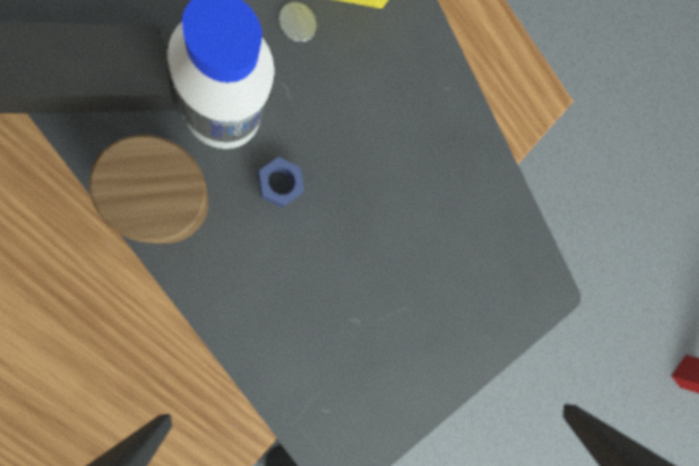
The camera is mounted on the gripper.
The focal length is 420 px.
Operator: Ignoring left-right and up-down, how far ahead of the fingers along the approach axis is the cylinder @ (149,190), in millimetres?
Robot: Around 113 millimetres.
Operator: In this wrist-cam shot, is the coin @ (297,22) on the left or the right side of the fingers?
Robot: Left.
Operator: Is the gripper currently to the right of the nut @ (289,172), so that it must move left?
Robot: Yep.
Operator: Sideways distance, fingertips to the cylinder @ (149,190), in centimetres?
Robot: Left: 10.4 centimetres.
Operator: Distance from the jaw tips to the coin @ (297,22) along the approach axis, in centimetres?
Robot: Around 20.3 centimetres.
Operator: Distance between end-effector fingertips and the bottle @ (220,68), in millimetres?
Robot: Around 143 millimetres.
